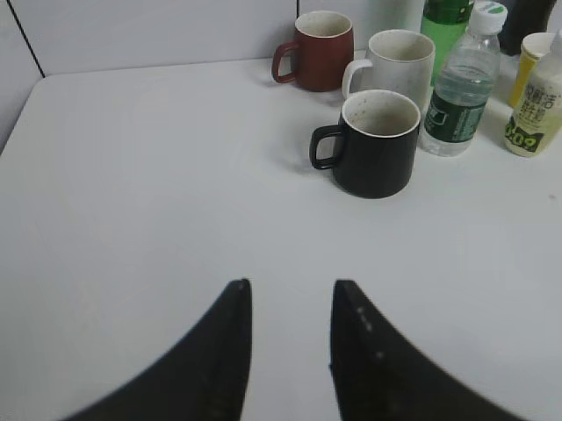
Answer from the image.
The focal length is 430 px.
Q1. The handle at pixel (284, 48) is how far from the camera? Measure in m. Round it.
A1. 0.58m.

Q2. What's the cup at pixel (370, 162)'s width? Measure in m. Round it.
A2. 0.11m.

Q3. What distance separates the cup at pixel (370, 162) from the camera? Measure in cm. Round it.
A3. 44cm.

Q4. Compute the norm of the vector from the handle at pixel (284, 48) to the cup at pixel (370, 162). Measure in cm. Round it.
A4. 23cm.

